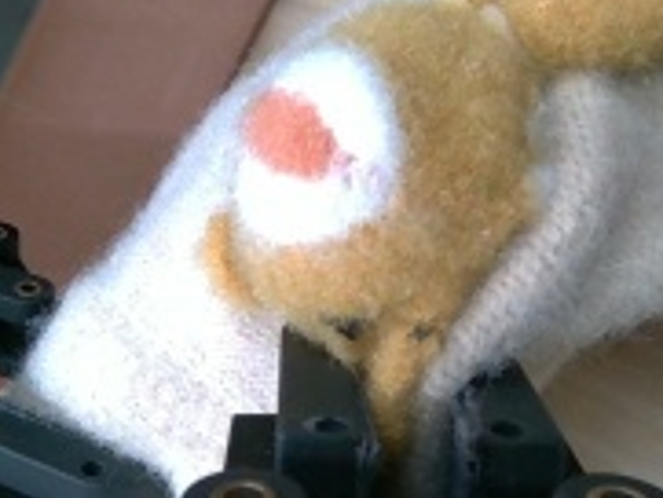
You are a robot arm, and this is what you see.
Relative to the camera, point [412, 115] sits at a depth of 90 millimeters.
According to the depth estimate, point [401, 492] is 90 millimeters from the camera.
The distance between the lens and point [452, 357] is 91 millimeters.
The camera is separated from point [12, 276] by 162 millimeters.
